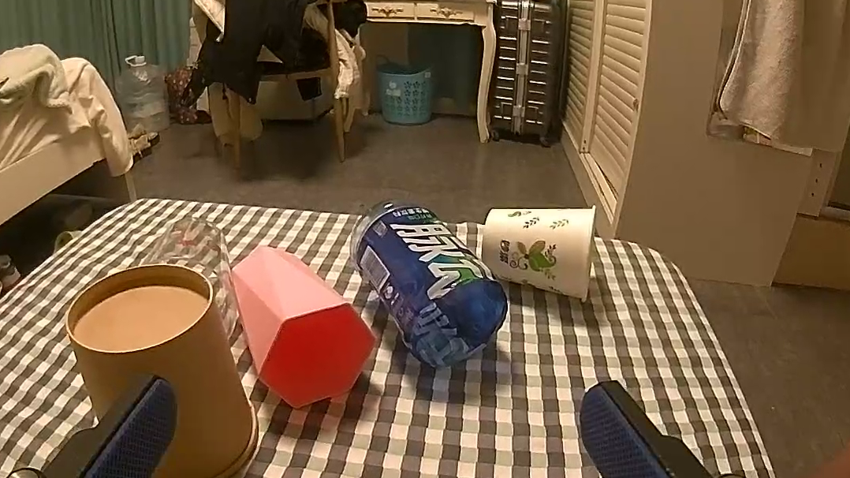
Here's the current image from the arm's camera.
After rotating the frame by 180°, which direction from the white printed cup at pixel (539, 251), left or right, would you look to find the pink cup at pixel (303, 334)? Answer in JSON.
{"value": "right"}
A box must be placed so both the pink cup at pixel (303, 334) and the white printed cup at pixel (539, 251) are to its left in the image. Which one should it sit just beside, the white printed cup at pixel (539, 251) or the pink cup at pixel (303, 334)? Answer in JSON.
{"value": "the white printed cup"}
